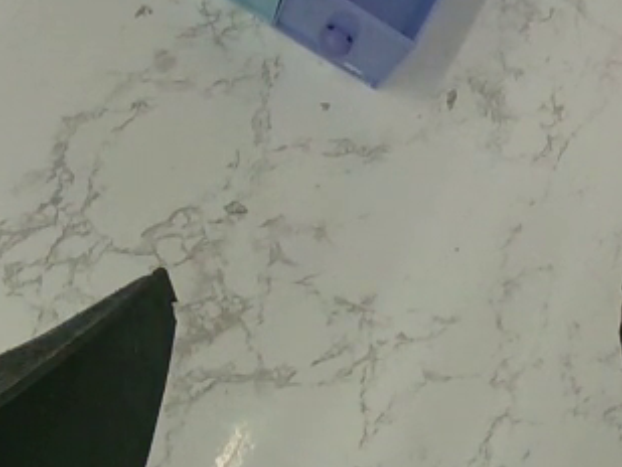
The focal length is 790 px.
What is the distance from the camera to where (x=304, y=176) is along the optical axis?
0.467 metres

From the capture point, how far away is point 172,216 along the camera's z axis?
1.486 feet

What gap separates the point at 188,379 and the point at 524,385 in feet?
0.645

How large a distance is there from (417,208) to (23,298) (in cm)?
22.4

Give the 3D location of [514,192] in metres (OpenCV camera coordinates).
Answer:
(0.128, -0.026, 0.485)

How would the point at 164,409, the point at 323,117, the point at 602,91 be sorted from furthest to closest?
1. the point at 602,91
2. the point at 323,117
3. the point at 164,409

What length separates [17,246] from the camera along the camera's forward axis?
1.441 ft

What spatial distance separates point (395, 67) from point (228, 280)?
15.2cm

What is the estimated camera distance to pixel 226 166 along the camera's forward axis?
1.513 ft

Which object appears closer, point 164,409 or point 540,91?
point 164,409

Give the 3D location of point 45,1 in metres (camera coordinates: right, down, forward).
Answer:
(-0.150, -0.133, 0.459)

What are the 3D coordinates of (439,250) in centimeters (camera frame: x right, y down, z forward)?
(7.8, 1.0, 47.3)

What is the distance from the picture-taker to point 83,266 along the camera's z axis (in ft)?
1.452

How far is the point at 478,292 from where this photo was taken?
0.473 m

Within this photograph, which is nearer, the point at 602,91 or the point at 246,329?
the point at 246,329

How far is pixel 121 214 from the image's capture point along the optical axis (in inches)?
17.68

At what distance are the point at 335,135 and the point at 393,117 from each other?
39mm

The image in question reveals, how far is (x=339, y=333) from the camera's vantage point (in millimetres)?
457

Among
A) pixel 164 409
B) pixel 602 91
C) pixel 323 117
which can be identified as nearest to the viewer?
pixel 164 409

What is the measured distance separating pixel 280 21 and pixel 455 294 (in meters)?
0.193

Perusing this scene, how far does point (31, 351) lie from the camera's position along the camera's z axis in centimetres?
11.2

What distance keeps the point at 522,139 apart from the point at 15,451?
439 millimetres
